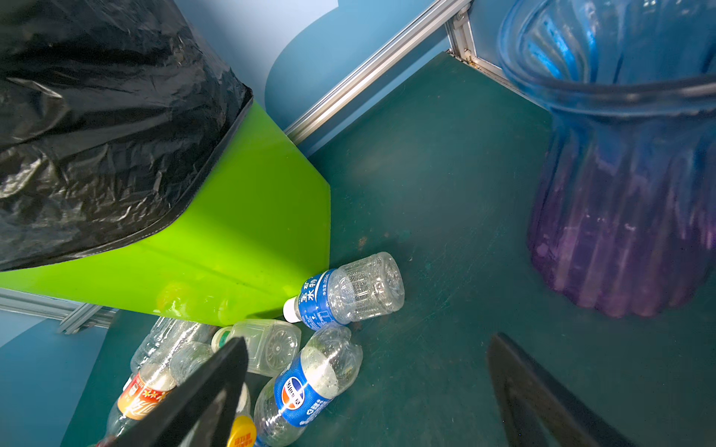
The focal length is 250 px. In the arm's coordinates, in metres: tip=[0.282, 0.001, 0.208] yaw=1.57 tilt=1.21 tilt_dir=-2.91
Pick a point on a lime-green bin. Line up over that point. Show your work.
Lime-green bin: at (220, 269)
Where the gripper would land: (474, 389)
Gap right in the image ≈ -0.202 m
Gap up in the image ≈ 0.101 m
Image right, in the arm's axes = (cos(yaw), sin(yaw)) = (cos(1.57), sin(1.57)) = (0.001, 1.000)
Image up, in the arm's axes = (-sin(yaw), cos(yaw)) = (-1.000, 0.001)
Move = gap right × image right + gap up × image up = -0.202 × (0.001, 1.000) + 0.101 × (-1.000, 0.001) = (-0.101, -0.202) m
Target = tip + move = (0.282, 0.001) + (-0.101, -0.202) = (0.181, -0.201) m
Length of the move = √((-0.101)² + (-0.202)²) = 0.226 m
Lined up before moving (within 0.02 m)? 0.226 ≥ 0.02, so no
